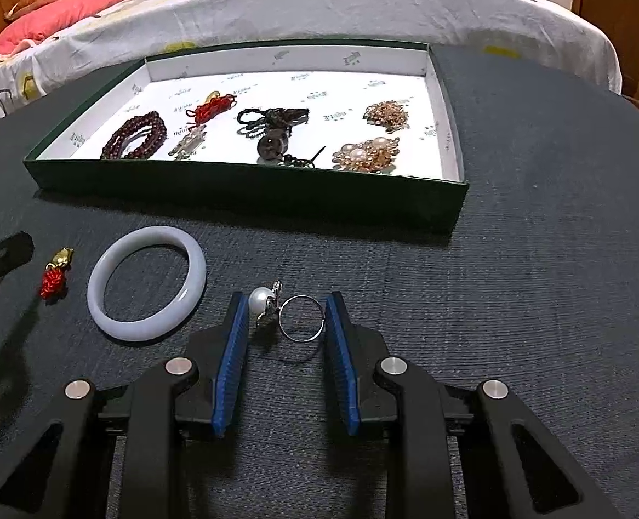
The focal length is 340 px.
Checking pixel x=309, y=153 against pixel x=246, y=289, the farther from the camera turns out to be pixel x=309, y=153.
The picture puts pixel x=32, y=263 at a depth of 6.8 inches.
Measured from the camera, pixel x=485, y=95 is 11.0 inches away.
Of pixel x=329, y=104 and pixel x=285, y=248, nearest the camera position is pixel x=285, y=248.
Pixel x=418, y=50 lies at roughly 10.5 inches from the camera.
